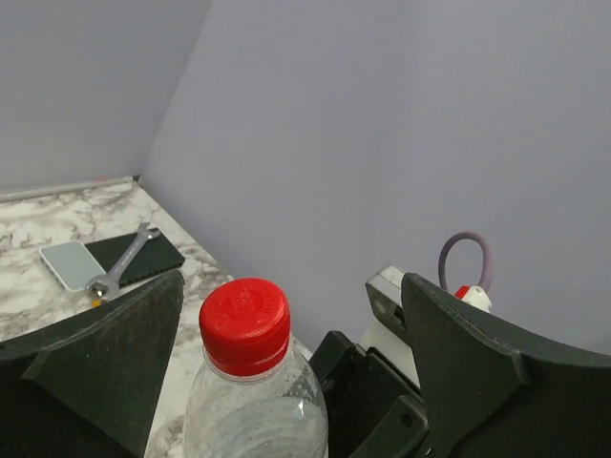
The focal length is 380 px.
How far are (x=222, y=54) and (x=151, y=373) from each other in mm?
776

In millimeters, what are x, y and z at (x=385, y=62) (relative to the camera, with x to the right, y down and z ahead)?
(130, -290, 630)

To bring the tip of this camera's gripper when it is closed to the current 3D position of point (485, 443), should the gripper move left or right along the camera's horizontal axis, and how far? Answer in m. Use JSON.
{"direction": "right", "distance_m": 0.045}

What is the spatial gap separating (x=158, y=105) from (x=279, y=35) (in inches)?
12.58

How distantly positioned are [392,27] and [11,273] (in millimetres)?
721

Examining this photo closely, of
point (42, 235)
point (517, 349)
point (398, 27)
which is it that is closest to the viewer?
point (517, 349)

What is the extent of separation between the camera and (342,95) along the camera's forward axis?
67.8 cm

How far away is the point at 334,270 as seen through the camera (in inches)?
30.64

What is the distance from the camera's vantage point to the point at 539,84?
544mm

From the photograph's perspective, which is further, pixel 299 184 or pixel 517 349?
pixel 299 184

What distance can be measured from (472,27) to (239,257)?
63.6cm

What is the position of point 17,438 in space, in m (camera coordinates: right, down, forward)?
(-0.053, 0.037, 0.067)

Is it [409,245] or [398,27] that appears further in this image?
[409,245]

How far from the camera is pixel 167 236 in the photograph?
82.8cm

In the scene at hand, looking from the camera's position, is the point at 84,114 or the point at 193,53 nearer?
the point at 84,114

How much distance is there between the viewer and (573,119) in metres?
0.54

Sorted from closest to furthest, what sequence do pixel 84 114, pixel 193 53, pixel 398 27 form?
pixel 398 27 → pixel 84 114 → pixel 193 53

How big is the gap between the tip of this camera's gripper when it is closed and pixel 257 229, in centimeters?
69.7

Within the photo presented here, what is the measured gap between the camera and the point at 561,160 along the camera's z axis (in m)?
0.56

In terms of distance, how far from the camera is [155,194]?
94.7 centimetres

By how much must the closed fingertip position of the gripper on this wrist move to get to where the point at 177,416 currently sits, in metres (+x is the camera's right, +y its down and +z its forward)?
(-0.189, 0.254, 0.403)

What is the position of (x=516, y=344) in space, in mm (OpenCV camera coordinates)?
(43, 23, 78)

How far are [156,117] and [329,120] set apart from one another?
421 millimetres

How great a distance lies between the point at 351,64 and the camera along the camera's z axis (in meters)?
0.66

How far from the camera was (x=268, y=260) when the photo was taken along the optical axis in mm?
844

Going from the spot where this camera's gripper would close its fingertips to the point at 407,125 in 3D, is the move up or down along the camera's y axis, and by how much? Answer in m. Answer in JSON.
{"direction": "up", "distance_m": 0.205}

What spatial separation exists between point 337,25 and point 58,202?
625mm
